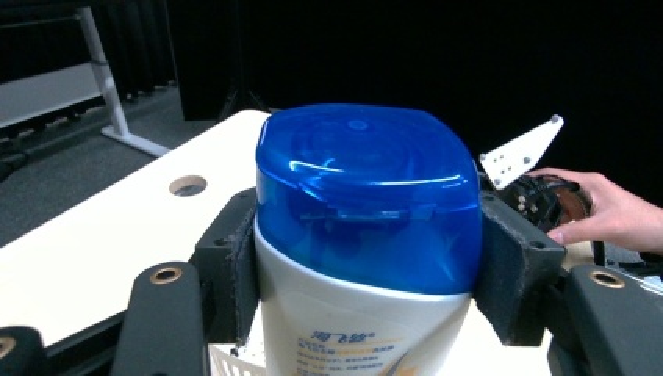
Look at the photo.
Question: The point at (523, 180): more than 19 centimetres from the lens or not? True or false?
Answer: true

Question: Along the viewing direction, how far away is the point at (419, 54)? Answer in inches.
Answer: Roughly 37.8 inches.

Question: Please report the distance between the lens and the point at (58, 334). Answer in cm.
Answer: Roughly 28.9 centimetres from the viewpoint.

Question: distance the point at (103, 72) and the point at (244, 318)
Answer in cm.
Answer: About 177.8 centimetres, straight-line.

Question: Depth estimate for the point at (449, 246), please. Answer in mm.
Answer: 73 millimetres, roughly.

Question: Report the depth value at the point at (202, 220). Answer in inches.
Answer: 16.2 inches, roughly.

